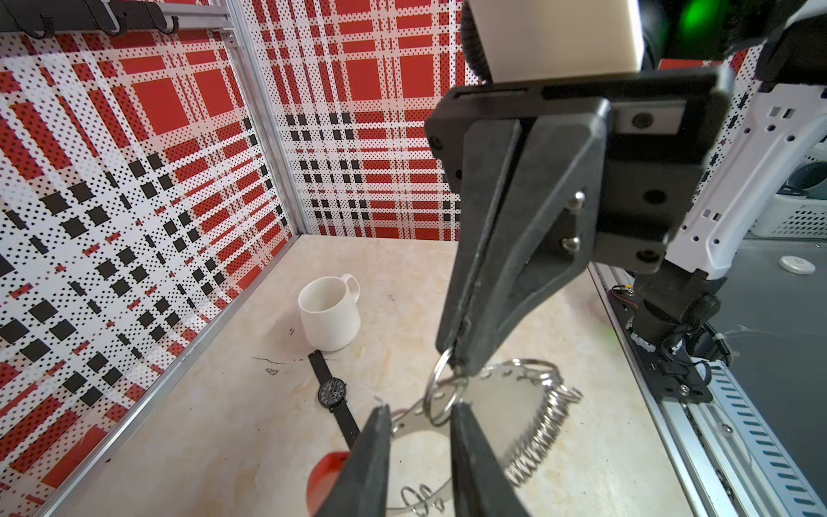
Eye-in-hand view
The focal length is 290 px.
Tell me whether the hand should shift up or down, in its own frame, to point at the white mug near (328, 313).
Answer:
down
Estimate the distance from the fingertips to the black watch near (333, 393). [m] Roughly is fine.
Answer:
0.38 m
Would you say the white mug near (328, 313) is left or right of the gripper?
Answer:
left
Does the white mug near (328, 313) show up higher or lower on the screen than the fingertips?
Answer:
higher
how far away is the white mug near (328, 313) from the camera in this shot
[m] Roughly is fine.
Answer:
0.45 m
